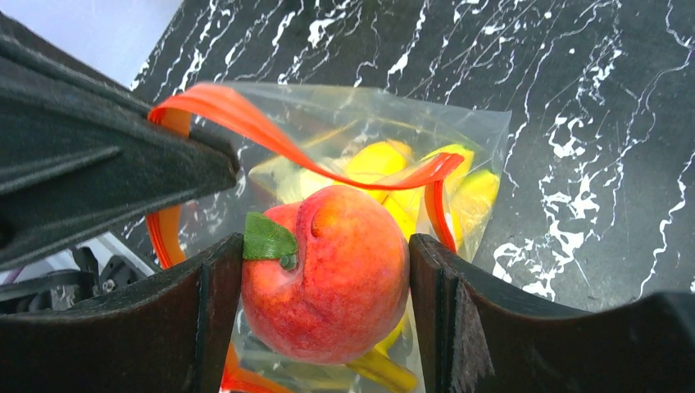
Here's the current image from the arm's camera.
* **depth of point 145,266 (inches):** 17.5
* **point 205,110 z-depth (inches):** 4.2
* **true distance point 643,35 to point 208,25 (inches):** 20.6
